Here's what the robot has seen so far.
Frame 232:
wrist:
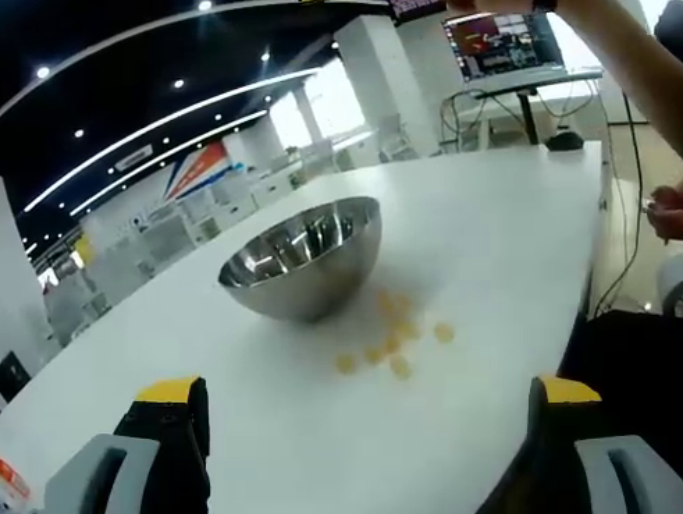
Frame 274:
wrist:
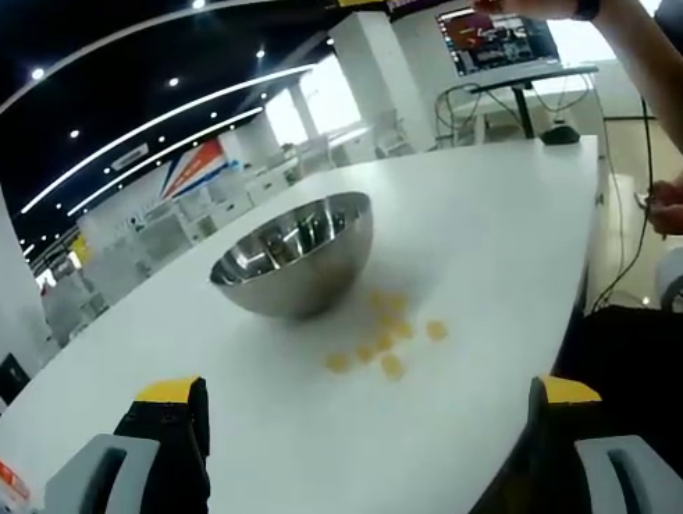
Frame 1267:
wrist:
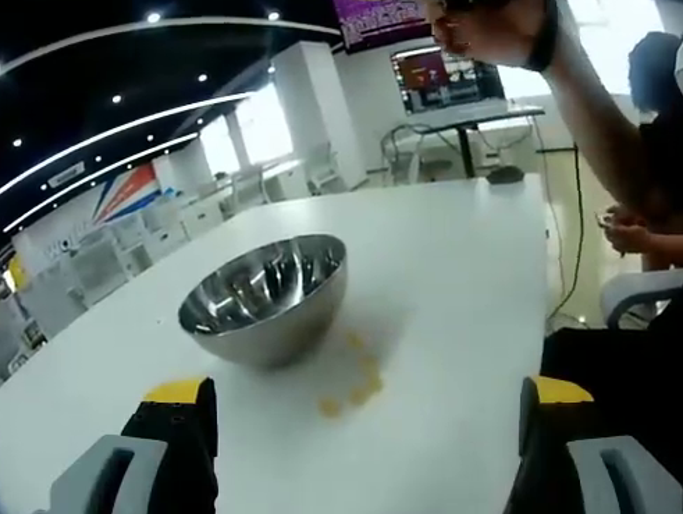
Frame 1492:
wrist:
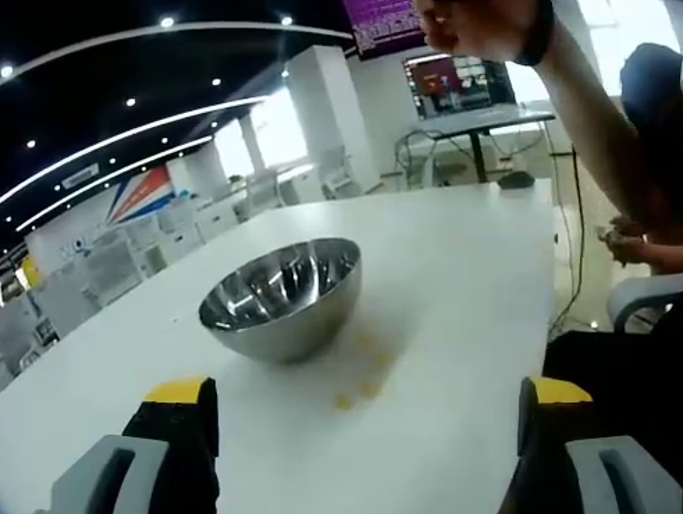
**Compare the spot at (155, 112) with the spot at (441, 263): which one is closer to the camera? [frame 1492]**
spot at (441, 263)

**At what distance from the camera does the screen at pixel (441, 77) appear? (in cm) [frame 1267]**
77.5

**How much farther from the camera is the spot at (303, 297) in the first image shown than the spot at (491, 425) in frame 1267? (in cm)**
9.8

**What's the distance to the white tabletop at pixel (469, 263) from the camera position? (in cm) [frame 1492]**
39.5

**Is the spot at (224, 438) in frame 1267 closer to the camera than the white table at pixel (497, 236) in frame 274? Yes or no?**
yes

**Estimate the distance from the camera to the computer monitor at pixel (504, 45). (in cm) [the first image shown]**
61.6

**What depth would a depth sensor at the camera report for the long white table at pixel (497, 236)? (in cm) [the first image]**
32.8

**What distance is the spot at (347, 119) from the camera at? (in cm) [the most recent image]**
418.7

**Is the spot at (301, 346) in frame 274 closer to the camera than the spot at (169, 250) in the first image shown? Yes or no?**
yes

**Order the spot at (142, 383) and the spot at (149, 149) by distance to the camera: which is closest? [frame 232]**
spot at (142, 383)

